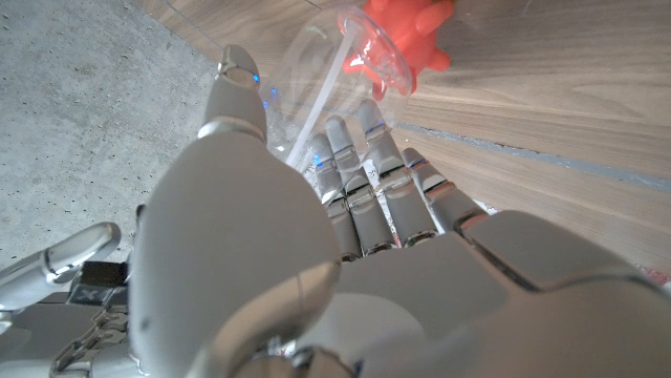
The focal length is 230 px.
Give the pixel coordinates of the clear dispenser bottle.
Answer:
[314, 72]

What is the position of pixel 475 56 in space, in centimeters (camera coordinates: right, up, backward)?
(10.0, 8.8, -16.1)

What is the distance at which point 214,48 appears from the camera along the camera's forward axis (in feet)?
1.708

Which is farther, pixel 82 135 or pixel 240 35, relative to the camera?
pixel 82 135

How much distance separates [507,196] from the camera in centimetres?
36.9

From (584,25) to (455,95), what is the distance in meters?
0.100

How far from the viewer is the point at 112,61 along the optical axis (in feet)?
1.824

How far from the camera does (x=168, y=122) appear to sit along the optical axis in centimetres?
66.3

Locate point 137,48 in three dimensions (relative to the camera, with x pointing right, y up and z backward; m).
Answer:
(-0.474, 0.331, -0.575)

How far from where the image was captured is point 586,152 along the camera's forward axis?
187mm

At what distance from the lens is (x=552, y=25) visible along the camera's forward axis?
0.119 metres

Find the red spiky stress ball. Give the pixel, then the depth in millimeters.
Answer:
(404, 30), 124 millimeters

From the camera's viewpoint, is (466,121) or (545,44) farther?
(466,121)

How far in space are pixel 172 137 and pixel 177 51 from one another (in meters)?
0.211

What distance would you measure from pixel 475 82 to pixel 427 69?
40 mm

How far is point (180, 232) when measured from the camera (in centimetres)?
4.7

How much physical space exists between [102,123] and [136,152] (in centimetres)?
9.1

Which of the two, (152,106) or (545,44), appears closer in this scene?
(545,44)

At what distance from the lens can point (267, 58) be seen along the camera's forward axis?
0.390 m
